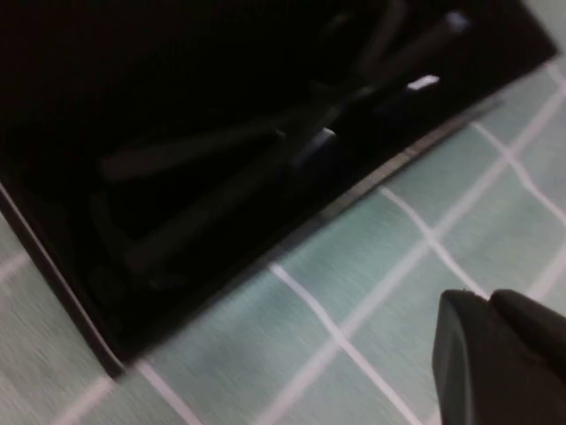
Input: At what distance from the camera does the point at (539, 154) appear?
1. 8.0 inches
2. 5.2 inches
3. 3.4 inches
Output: 1
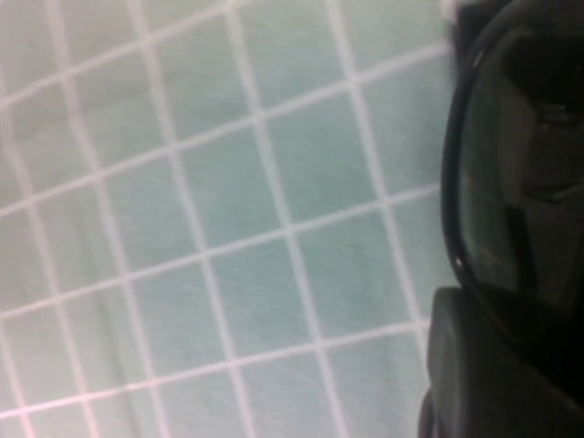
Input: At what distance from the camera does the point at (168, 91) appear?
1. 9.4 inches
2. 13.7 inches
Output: 1
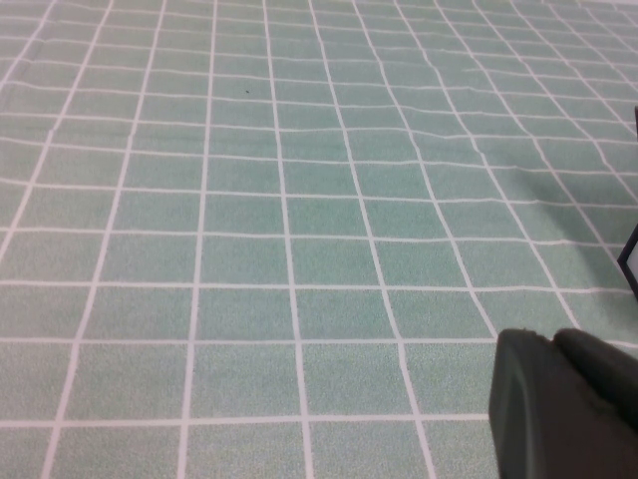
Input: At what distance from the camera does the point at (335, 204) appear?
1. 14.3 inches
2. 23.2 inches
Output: 1
